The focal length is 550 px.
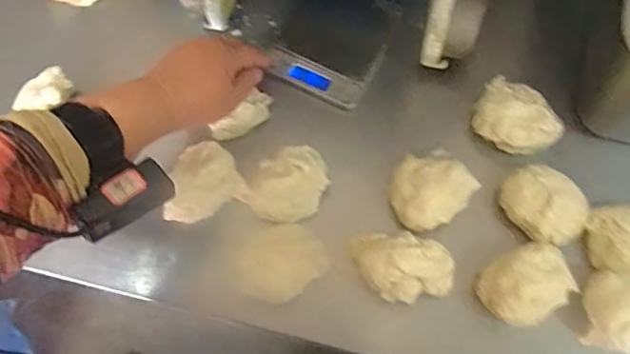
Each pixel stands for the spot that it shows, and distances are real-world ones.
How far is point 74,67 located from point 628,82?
562mm

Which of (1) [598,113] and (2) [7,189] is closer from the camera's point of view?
(2) [7,189]

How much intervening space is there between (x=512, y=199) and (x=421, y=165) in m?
0.084

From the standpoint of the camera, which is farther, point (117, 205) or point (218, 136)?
point (218, 136)

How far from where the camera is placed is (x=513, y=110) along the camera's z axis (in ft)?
1.640

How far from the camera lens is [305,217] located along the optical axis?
503 mm

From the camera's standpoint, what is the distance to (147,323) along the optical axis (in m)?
1.118

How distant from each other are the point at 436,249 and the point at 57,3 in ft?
1.551

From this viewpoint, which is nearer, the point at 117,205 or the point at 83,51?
the point at 117,205

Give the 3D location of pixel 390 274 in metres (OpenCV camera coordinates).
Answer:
(0.063, 0.081, 0.456)

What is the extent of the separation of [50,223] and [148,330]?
807mm

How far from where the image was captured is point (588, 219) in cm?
48.6

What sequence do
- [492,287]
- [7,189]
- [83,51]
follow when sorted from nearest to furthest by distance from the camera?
[7,189], [492,287], [83,51]

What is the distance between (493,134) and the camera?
512 millimetres

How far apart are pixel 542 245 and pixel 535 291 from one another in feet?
0.155

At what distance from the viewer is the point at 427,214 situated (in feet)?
1.578

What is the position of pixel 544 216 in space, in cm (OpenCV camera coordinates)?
(19.6, 3.4, 46.8)

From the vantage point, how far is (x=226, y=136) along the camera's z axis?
52.6 centimetres

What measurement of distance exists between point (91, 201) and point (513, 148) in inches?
14.44

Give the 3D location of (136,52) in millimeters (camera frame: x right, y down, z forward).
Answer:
(-206, -144, 634)

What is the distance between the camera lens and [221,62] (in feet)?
1.524

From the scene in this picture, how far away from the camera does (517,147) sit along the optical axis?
50.7 cm

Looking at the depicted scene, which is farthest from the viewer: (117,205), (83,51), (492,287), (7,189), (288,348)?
(288,348)
